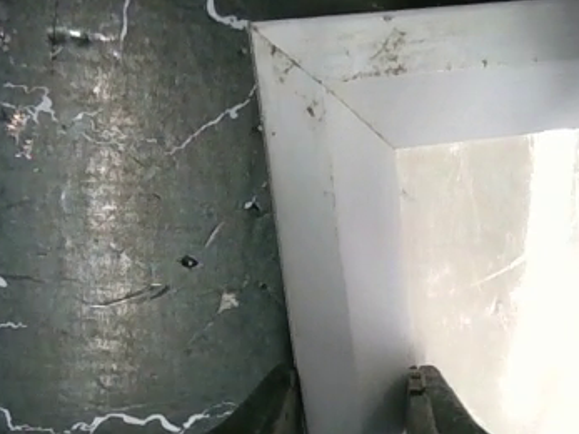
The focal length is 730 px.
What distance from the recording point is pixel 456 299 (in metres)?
0.179

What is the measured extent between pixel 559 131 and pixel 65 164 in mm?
116

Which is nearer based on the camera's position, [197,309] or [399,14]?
[399,14]

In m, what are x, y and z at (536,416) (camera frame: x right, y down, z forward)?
(0.069, 0.055, 0.190)

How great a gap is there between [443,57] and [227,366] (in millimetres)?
92

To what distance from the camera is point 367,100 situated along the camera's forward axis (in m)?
0.169

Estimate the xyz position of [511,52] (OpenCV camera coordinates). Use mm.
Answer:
(50, -37, 163)

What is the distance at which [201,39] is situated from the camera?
17.1cm

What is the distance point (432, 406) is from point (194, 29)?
102 mm

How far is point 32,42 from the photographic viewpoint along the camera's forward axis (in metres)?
0.172

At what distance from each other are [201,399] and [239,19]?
0.094 metres

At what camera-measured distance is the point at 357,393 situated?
0.587ft

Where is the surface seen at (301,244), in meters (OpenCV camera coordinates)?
(0.003, 0.007, 0.173)

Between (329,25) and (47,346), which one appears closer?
(329,25)

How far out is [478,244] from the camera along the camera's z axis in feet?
0.578

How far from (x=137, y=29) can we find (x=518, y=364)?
124 mm

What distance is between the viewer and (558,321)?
183 mm

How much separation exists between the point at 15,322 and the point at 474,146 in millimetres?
119

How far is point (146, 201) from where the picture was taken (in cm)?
17.8

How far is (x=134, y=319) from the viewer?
184 millimetres
